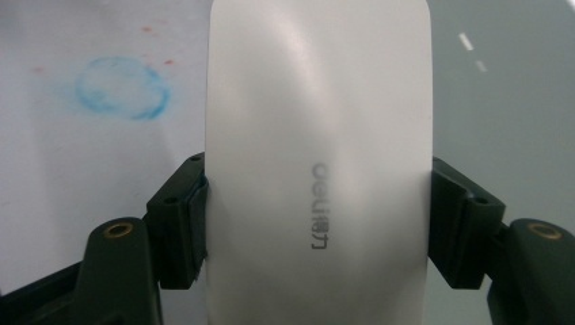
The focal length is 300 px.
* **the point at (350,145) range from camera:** 0.079 meters.
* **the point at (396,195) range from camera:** 0.080 meters.
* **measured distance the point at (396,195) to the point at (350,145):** 0.019 meters.
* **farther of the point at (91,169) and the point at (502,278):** The point at (91,169).
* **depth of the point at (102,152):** 0.158 meters.
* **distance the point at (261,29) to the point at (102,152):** 0.125 meters.
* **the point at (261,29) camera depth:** 0.079 meters.
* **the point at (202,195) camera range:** 0.078 meters.
